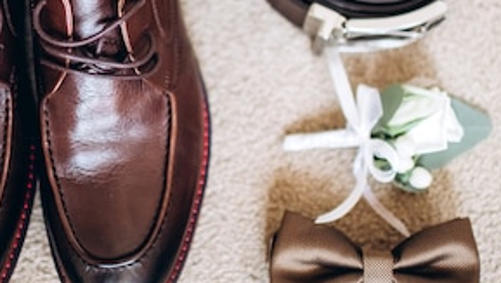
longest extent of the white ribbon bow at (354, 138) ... 115 millimetres
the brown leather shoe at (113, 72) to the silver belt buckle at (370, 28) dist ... 152 millimetres
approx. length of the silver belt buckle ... 81 millimetres
